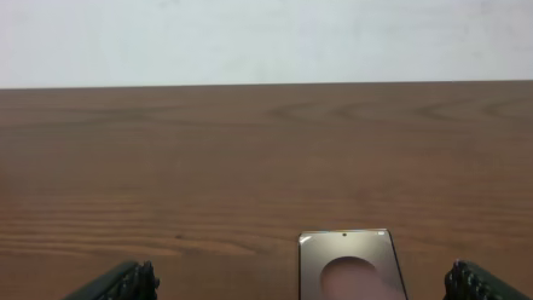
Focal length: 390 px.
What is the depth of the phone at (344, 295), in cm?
29.0
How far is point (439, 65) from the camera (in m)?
0.619
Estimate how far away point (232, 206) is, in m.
0.379
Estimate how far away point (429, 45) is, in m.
0.603
